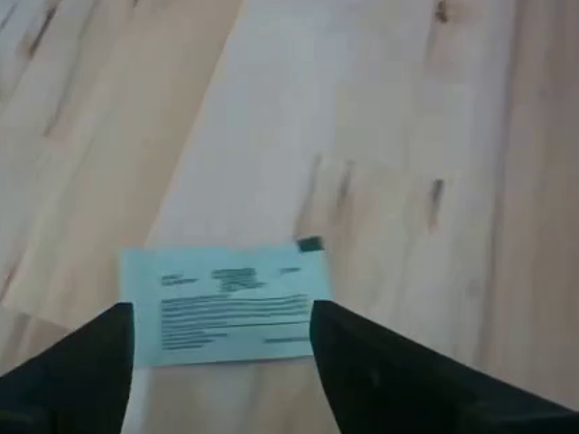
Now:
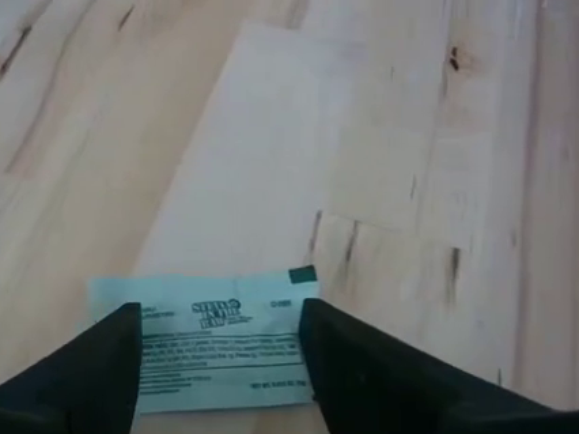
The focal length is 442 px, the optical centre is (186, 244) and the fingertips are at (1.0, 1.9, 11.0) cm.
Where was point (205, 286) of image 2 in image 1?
[222, 255]
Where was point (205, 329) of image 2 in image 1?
[224, 293]
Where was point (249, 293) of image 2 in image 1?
[263, 262]
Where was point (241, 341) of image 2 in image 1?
[255, 303]
